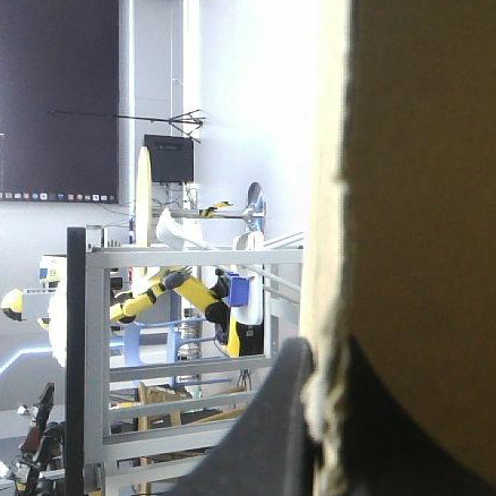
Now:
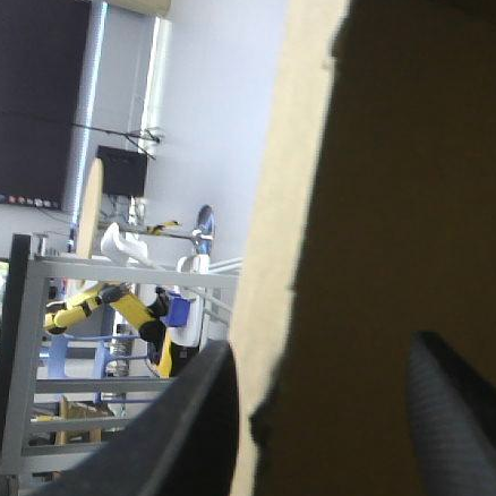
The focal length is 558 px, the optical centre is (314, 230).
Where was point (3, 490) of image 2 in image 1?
[91, 479]
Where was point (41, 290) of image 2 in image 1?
[102, 281]
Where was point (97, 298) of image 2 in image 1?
[161, 284]
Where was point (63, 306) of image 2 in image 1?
[130, 295]
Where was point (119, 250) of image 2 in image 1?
[174, 235]
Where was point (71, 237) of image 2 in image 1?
[131, 228]
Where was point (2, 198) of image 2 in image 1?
[62, 197]
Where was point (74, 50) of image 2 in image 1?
[109, 42]
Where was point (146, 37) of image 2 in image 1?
[176, 18]
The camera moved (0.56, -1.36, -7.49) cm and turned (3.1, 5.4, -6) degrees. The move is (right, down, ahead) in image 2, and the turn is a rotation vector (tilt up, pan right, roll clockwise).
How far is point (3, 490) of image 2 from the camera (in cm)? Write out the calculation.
Match in image 1: (91, 479)
Lens distortion: small
With the camera's turn undone = (91, 479) rotated by (-3.1, -5.4, 6) degrees = (-8, 499)
Disparity in x = -8 - 3 = -11 px
Pixels from centre = -8 - 314 = -322 px
Depth = (focal length · move right - pixels from centre · move ahead) / disparity = (558 · 0.56 - (-322) · (-7.49)) / (-11) = (312.48 - 2411.78) / (-11) = -2099.3 / (-11) = 190.8 cm
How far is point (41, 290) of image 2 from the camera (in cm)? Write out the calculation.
Match in image 1: (102, 281)
Lens distortion: small
With the camera's turn undone = (102, 281) rotated by (-3.1, -5.4, 6) degrees = (32, 288)
Disparity in x = 32 - 41 = -9 px, too small to triangulate
Depth ≈ 190.4 cm
